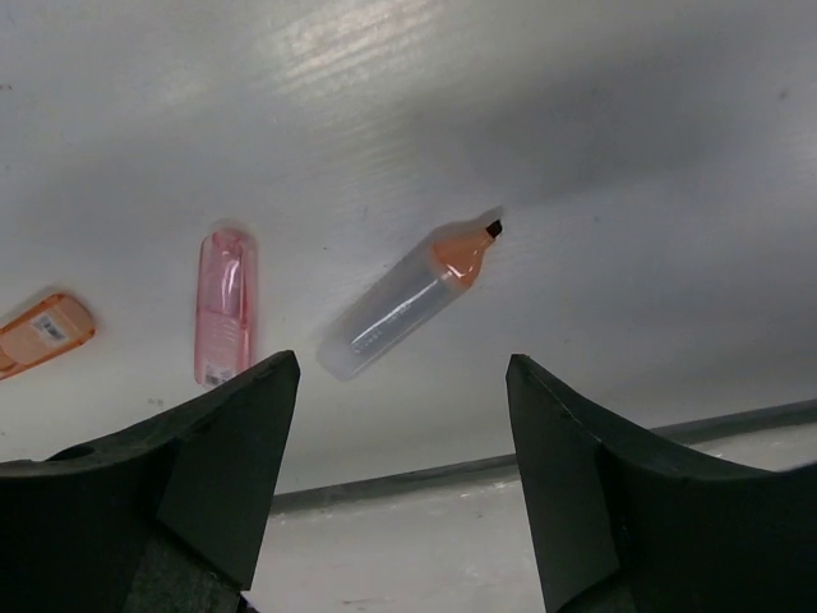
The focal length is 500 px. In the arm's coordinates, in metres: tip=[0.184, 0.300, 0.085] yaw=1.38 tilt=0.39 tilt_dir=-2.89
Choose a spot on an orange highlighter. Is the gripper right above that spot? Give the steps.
Orange highlighter: at (52, 328)
Spot straight below the gripper: (435, 267)
Gap right in the image: about -0.181 m
Gap up in the image: about -0.037 m
Image right, in the arm's axes = (cos(yaw), sin(yaw)) = (cos(1.38), sin(1.38)) = (0.190, 0.982)
Image up, in the arm's axes = (-sin(yaw), cos(yaw)) = (-0.982, 0.190)
Move = gap right * image right + gap up * image up = -0.181 * (0.190, 0.982) + (-0.037) * (-0.982, 0.190) = (0.002, -0.185) m
Goal = tip + move = (0.184, 0.300) + (0.002, -0.185) = (0.186, 0.115) m
Distance to move = sqrt(0.002^2 + (-0.185)^2) = 0.185 m
Lined up (within 0.02 m)? 0.185 >= 0.02, so no
